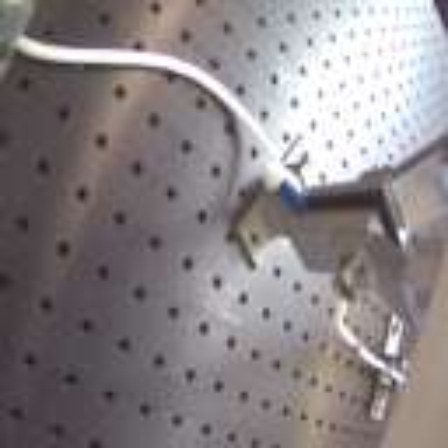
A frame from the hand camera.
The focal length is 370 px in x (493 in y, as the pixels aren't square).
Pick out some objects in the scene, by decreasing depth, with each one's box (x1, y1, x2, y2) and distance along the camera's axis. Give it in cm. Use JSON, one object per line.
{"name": "small metal bracket", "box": [368, 315, 406, 420], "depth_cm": 36.3}
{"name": "white cable", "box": [336, 301, 406, 385], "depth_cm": 32.5}
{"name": "white cable", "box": [14, 35, 287, 172], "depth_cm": 16.6}

